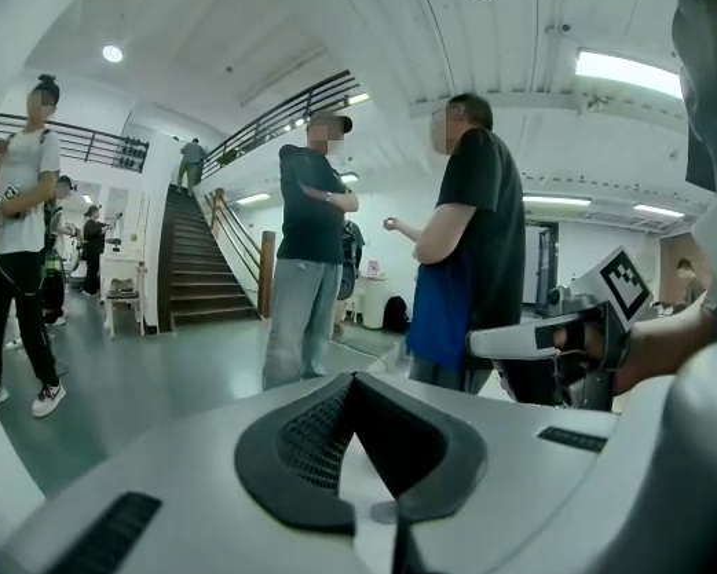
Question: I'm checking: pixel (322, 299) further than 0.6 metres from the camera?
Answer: yes

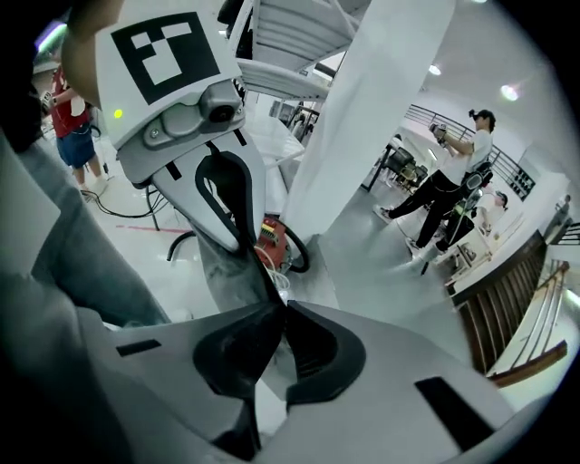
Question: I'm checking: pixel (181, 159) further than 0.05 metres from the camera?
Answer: yes

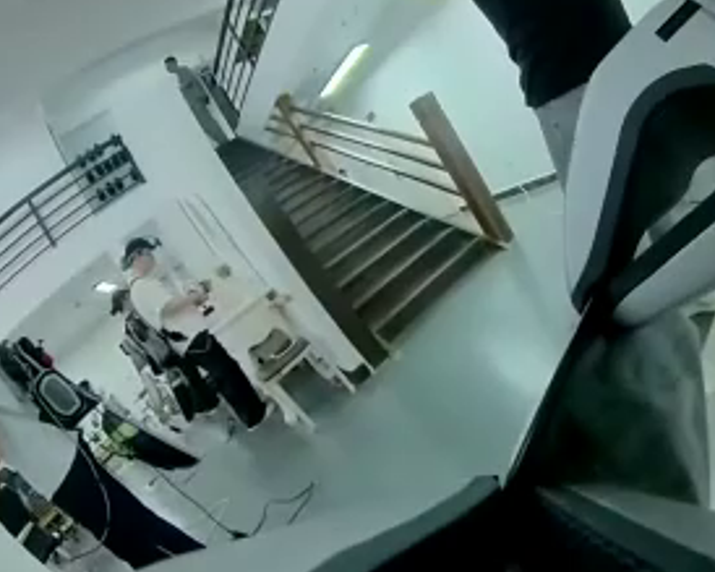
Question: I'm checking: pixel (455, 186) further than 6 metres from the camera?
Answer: no

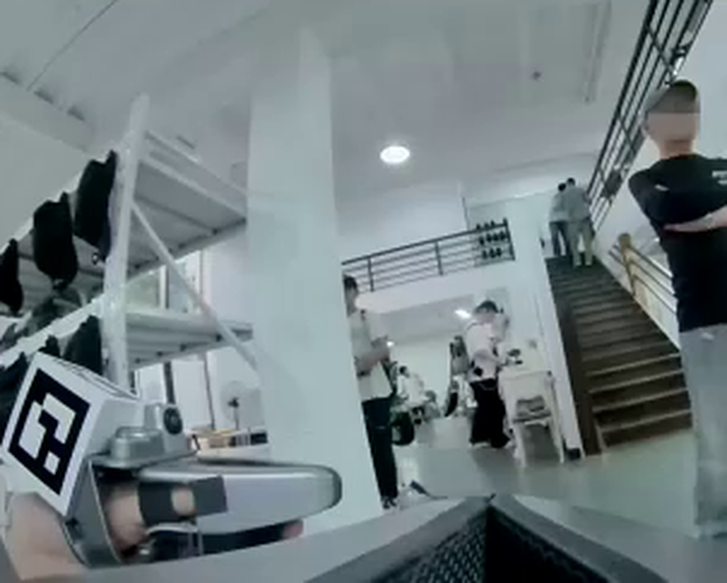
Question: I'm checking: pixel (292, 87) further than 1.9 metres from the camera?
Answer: no

